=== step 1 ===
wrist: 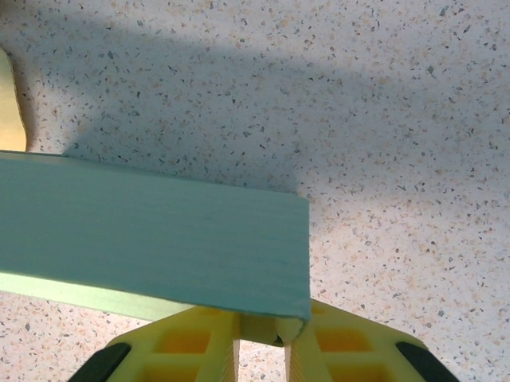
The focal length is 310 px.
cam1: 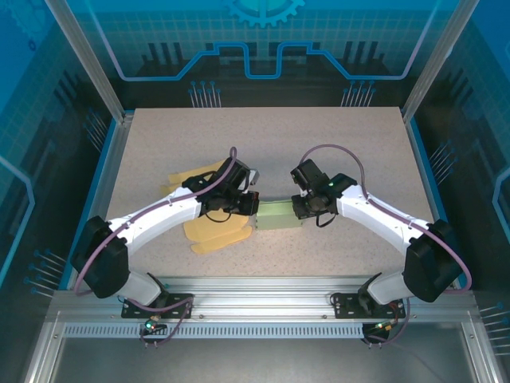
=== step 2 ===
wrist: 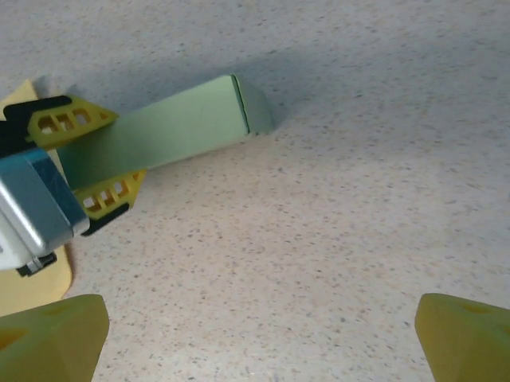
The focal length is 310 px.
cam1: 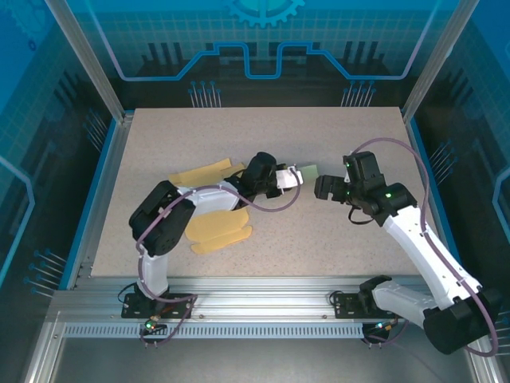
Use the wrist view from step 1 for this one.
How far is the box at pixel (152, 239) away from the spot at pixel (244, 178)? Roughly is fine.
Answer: 12 centimeters
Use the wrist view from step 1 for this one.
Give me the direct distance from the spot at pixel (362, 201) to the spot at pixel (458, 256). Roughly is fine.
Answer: 7 centimeters
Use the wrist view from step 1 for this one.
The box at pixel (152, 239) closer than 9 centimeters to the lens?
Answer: yes
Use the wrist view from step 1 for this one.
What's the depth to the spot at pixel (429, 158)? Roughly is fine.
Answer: 18 centimeters
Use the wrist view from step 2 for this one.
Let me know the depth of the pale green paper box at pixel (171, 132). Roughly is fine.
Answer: 21 centimeters
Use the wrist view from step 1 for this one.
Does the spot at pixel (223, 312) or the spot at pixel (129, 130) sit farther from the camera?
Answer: the spot at pixel (129, 130)
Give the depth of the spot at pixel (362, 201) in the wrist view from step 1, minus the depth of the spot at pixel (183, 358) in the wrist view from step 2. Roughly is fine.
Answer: -10 centimeters
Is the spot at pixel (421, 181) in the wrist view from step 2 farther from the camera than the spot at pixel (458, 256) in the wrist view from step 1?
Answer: yes
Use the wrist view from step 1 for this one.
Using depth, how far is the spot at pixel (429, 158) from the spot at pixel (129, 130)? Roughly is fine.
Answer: 18 centimeters
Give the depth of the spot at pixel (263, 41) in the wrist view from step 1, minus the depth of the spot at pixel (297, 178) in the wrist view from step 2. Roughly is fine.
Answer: -11 centimeters
